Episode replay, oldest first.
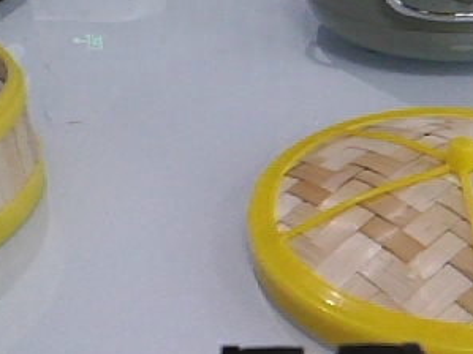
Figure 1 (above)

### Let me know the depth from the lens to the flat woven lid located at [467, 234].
0.351 metres

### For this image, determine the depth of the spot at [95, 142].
0.522 metres

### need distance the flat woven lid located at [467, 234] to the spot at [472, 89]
0.235 metres

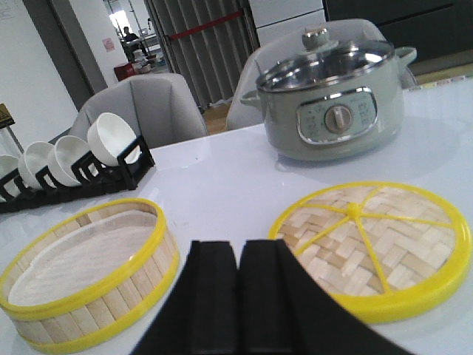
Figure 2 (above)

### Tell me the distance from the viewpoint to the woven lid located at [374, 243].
0.376 metres

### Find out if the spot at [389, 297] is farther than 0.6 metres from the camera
No

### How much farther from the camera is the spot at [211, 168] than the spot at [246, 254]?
0.647 metres

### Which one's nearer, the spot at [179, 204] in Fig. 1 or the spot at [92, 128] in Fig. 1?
The spot at [179, 204] in Fig. 1

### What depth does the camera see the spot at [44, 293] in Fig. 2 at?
0.468 metres

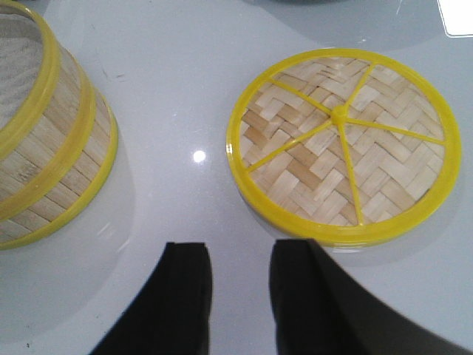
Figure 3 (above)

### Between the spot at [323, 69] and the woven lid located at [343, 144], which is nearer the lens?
The woven lid located at [343, 144]

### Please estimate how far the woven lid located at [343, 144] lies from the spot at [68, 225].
0.283 metres

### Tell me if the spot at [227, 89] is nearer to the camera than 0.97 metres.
Yes

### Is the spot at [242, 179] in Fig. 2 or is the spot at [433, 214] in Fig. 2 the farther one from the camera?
The spot at [242, 179] in Fig. 2

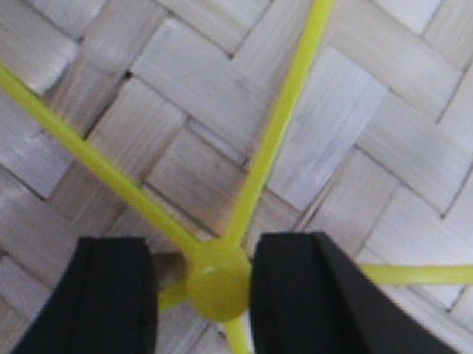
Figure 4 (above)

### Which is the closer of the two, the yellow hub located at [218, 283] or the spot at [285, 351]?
The spot at [285, 351]

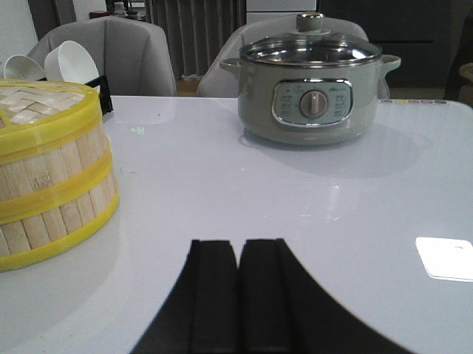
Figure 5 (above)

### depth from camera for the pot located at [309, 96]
0.541 metres

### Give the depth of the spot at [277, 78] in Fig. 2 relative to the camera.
0.692 metres

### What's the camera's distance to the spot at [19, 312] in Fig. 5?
0.322 metres

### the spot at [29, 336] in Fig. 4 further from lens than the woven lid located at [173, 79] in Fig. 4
No

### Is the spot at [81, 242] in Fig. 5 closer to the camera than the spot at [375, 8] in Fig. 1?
Yes

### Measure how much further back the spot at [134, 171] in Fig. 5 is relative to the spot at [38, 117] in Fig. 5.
0.212 metres

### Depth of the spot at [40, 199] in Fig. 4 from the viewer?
0.140 metres

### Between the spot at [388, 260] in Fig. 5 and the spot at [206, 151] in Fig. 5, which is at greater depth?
The spot at [206, 151] in Fig. 5

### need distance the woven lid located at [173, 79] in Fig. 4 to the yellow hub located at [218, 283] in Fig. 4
0.046 metres

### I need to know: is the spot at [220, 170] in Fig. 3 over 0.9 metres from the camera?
No

